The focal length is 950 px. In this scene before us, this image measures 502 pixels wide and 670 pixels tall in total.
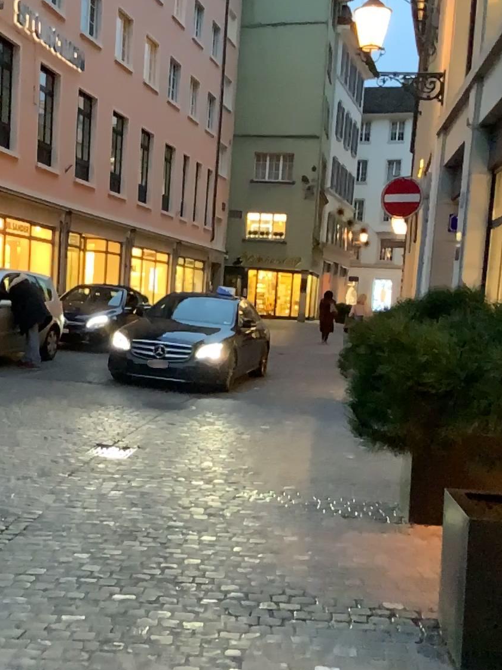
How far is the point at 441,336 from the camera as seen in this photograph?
342cm

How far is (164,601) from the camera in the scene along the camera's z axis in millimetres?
4126

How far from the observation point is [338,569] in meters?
4.75

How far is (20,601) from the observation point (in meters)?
3.98

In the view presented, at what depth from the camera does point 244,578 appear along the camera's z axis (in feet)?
14.9

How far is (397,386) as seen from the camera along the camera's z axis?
3.58 meters

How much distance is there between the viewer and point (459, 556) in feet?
11.5
